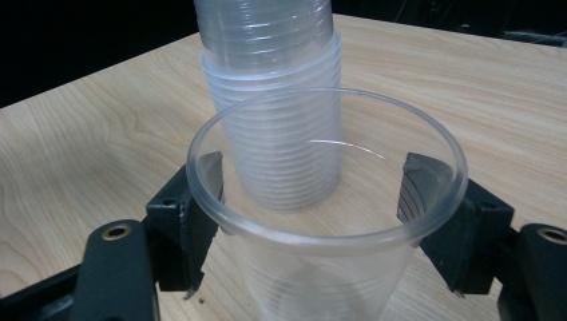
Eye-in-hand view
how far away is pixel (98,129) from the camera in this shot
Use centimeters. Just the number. 28.2
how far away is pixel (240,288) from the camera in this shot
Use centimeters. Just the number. 14.6
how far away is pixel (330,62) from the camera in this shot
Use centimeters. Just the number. 13.0
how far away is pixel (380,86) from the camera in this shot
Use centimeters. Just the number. 27.8
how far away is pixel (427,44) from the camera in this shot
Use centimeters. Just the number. 33.4
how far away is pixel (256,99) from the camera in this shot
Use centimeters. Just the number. 11.3
